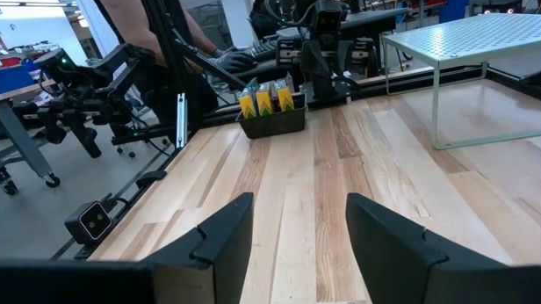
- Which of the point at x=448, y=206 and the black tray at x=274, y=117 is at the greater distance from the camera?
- The black tray at x=274, y=117.
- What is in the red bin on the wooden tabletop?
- The bin is black; it holds yellow packages.
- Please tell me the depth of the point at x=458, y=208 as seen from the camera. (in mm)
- 317 millimeters.
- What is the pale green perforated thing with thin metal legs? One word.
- Rack
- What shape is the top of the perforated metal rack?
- Flat and rectangular
